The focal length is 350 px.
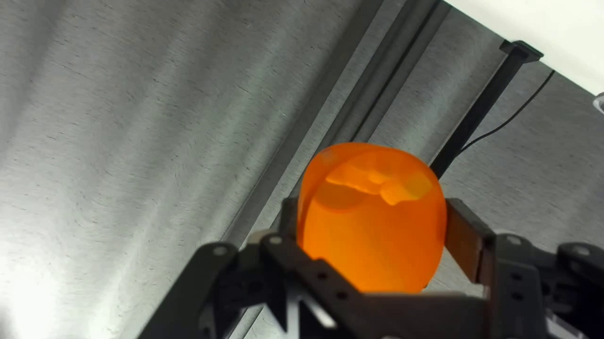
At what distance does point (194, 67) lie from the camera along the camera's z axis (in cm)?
92.3

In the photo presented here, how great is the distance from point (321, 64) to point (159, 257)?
0.753m

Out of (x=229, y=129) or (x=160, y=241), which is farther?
(x=160, y=241)

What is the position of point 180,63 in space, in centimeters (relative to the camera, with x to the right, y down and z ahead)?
(-32.7, -28.4, 92.1)

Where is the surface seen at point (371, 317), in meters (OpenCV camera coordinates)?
(0.015, 0.033, 0.076)

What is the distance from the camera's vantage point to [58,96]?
0.944 m

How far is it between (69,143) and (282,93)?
0.616m

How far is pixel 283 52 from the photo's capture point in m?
0.909

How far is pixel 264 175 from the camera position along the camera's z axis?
3.233ft

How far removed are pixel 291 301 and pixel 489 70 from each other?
95.5 cm

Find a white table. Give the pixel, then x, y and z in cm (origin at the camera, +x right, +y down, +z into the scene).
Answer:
(570,33), at (32.4, -16.6, 42.0)

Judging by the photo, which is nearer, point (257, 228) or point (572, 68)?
point (572, 68)

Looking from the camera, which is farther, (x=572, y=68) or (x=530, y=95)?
(x=530, y=95)

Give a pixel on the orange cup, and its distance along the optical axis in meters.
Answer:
(377, 254), 0.180 meters

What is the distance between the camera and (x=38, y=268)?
42.44 inches

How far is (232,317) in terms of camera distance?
116mm

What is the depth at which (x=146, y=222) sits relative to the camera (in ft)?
3.405

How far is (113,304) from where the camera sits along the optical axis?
111.9 centimetres

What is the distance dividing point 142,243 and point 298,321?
3.567 ft
